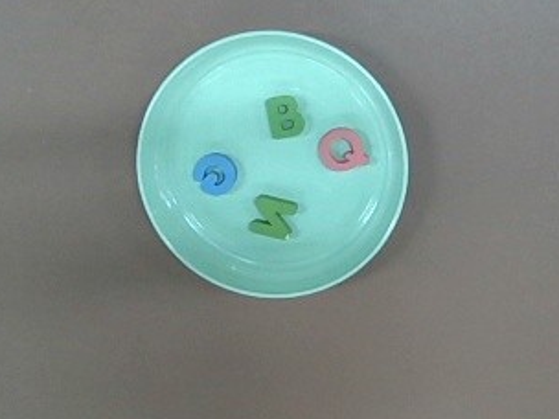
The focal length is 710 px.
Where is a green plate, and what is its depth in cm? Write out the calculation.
Pixel: (273, 155)
Edges: (176, 69), (368, 260)
Span in the image = sqrt((368 - 176)^2 + (260 - 69)^2) = 271 px
Physical span: about 19.7 cm
Distance = focal length * physical span / span in the image = 710 * 19.7 / 271 = 51.6 cm
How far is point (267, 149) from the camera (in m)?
0.539
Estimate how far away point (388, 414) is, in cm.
58.5
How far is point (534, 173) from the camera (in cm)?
53.8
